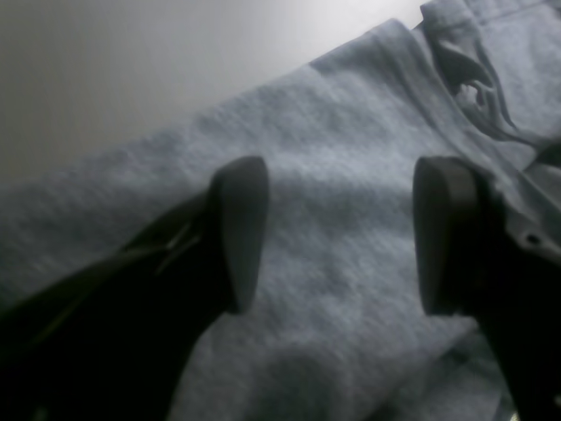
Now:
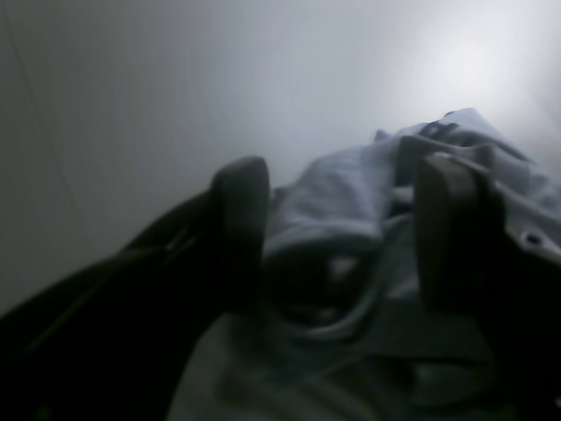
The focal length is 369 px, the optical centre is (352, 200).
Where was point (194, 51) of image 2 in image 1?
out of view
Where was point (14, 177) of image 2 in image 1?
out of view
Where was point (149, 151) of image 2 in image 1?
out of view
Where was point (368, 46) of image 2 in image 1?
out of view
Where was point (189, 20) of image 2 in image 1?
out of view
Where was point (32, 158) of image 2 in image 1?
out of view
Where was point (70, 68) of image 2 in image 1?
out of view
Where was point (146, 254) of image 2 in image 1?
on the gripper
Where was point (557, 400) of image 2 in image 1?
on the gripper
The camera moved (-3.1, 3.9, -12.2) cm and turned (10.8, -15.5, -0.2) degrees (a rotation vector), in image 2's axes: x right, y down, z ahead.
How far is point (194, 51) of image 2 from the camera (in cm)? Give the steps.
Same point in image 1: out of view, so can't triangulate
Depth by eye: about 29.7 cm
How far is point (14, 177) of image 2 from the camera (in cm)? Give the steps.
Same point in image 1: out of view, so can't triangulate
Depth by eye: about 23.1 cm
